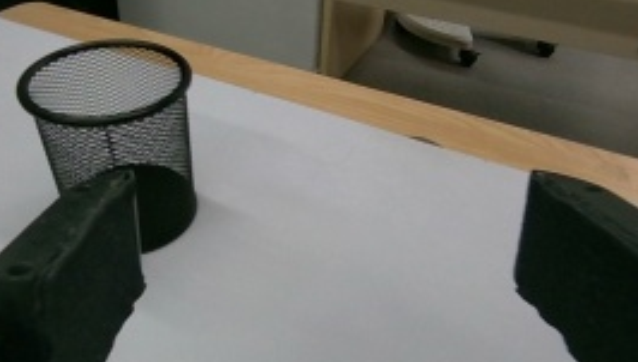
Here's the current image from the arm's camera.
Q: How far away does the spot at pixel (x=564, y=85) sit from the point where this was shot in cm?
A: 187.0
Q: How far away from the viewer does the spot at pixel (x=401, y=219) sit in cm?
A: 34.6
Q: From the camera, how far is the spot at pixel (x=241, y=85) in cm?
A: 50.5
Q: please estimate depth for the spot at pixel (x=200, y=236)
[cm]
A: 32.0
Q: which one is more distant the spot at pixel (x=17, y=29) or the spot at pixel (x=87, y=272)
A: spot at pixel (x=17, y=29)
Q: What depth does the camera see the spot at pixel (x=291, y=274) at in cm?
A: 30.2
